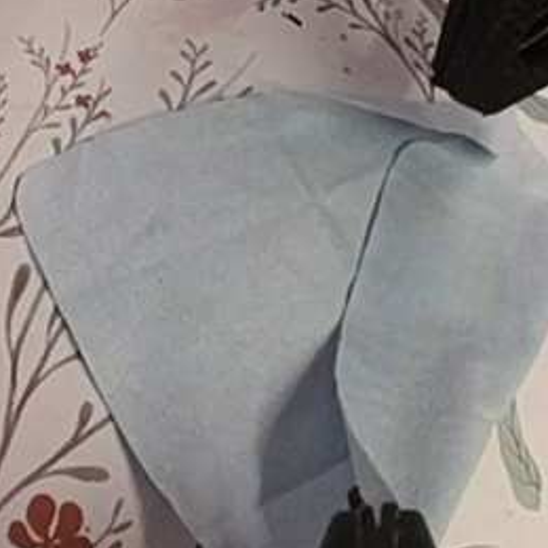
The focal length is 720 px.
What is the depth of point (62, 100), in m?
0.152
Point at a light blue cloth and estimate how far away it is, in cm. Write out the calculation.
Position in the image: (308, 289)
Edge pixels: (225, 104), (455, 505)
Size in the image = √((455 − 225)² + (505 − 104)²) = 462 px
Physical size ≈ 10.5 cm
Depth = focal length × physical size ÷ size in the image = 720 × 10.5 ÷ 462 = 16.4 cm
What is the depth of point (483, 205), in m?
0.184
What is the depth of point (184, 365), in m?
0.134
